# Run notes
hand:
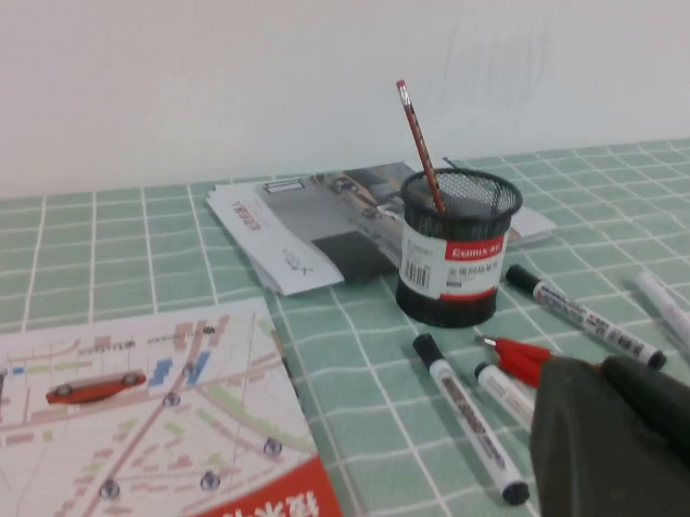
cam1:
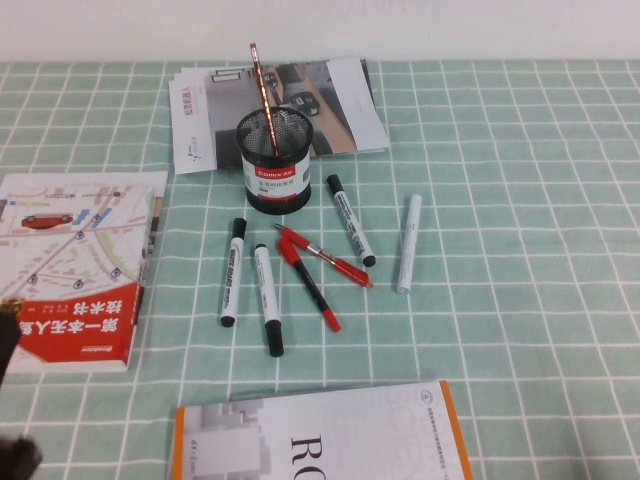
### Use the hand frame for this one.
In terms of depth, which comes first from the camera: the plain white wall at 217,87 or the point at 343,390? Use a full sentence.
When the plain white wall at 217,87 and the point at 343,390 are compared by distance to the camera, the closer is the point at 343,390.

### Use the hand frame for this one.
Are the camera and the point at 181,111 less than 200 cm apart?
yes

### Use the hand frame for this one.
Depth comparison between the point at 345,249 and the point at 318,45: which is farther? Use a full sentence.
As for the point at 345,249 and the point at 318,45, the farther away is the point at 318,45.

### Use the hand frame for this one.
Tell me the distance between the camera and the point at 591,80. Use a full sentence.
The range from the camera to the point at 591,80 is 86.7 cm.

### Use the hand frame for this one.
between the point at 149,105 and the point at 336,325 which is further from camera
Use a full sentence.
Of the point at 149,105 and the point at 336,325, the more remote from the camera is the point at 149,105.

